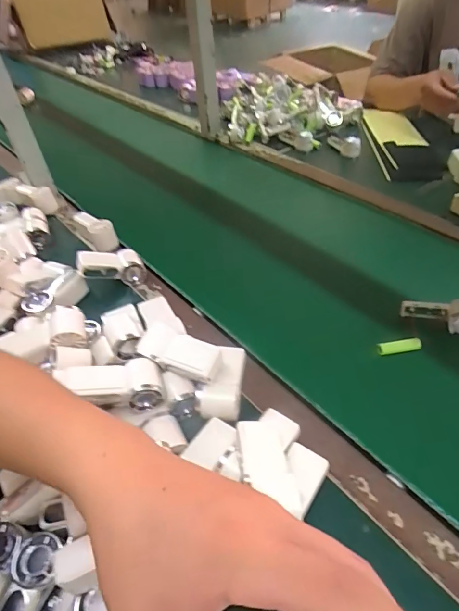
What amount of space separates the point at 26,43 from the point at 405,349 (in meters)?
1.880

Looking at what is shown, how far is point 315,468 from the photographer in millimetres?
349

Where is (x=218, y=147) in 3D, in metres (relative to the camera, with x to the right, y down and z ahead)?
(-0.026, -0.386, 0.967)

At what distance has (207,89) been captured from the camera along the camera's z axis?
1141 mm

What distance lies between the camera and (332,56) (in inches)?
97.77

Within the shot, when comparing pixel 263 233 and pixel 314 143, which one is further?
pixel 314 143

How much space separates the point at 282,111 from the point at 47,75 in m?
0.972

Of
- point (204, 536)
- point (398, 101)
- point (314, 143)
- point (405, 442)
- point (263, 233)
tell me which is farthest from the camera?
point (398, 101)

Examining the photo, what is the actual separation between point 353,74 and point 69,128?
1883 mm

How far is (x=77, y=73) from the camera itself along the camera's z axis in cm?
136.1

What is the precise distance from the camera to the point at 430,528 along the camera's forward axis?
1.066 feet

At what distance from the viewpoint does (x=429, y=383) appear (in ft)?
1.827

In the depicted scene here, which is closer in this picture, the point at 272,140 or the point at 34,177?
the point at 34,177

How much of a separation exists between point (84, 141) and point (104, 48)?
0.578 meters

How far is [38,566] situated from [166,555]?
208mm

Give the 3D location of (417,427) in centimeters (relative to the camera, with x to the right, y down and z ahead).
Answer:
(28.7, 18.6, 57.0)

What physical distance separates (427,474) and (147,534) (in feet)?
1.740

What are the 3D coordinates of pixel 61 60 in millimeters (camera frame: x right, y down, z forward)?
(-591, -856, 1407)

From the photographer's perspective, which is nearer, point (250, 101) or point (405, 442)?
point (405, 442)

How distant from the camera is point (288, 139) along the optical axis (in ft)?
2.927

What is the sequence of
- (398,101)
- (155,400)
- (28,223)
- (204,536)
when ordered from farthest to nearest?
(398,101)
(28,223)
(155,400)
(204,536)

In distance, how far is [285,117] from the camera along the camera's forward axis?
0.906m

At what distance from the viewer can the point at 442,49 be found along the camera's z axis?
940 millimetres
